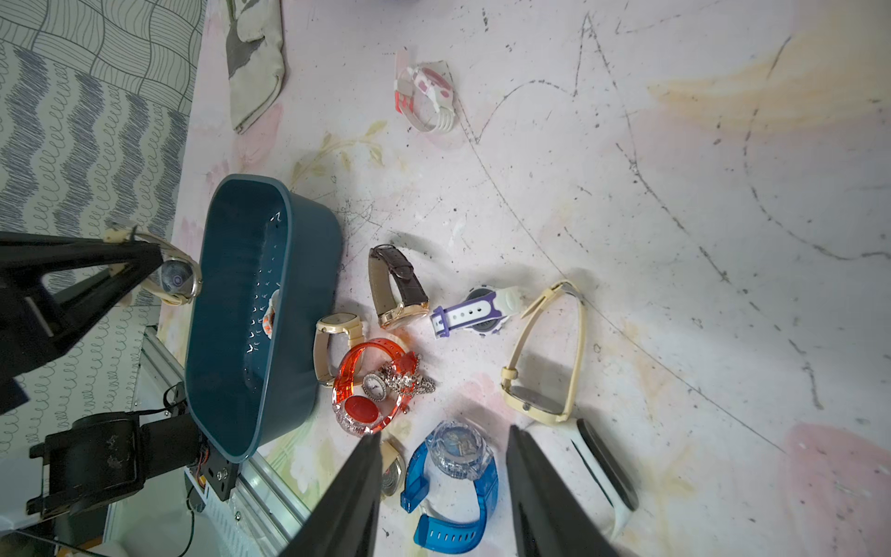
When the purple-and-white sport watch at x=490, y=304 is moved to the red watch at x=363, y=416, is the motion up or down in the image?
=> Down
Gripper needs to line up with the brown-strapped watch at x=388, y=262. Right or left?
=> Left
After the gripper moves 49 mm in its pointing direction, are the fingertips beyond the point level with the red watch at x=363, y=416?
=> No
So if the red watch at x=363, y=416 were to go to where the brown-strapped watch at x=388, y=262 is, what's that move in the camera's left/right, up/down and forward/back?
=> Right: 22 mm, up: 116 mm, back: 10 mm
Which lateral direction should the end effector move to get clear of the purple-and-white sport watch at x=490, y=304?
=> Left
